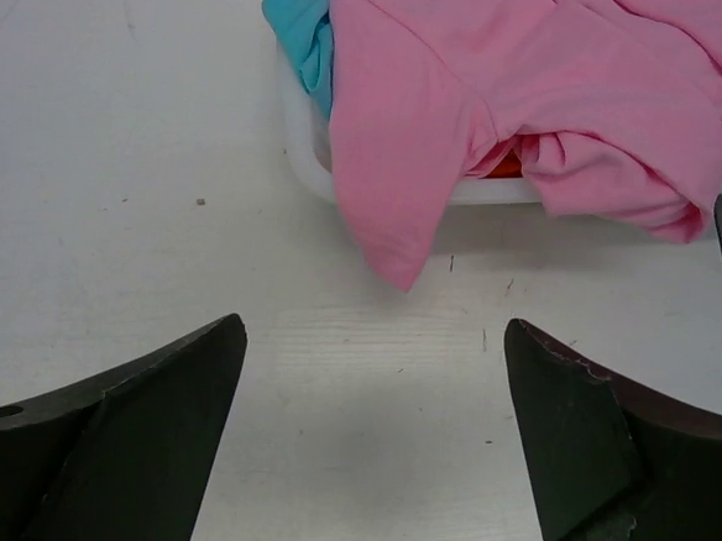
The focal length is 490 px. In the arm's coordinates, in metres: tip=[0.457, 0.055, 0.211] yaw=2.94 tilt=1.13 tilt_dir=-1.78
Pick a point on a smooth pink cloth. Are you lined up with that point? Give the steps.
Smooth pink cloth: at (633, 87)
Spot straight below the gripper: (376, 368)
Gap right in the picture ≈ 0.133 m
Gap up in the picture ≈ 0.138 m
Picture right, in the arm's axes = (cos(yaw), sin(yaw)) = (cos(2.94), sin(2.94)) = (-0.980, 0.200)
Picture up, in the arm's axes = (-sin(yaw), cos(yaw)) = (-0.200, -0.980)
Move = gap right * picture right + gap up * picture up = 0.133 * (-0.980, 0.200) + 0.138 * (-0.200, -0.980) = (-0.158, -0.109) m
New position = tip + move = (0.457, 0.055) + (-0.158, -0.109) = (0.299, -0.054) m
Distance to move = sqrt((-0.158)^2 + (-0.109)^2) = 0.192 m
Lined up (within 0.02 m)? 0.192 >= 0.02, so no
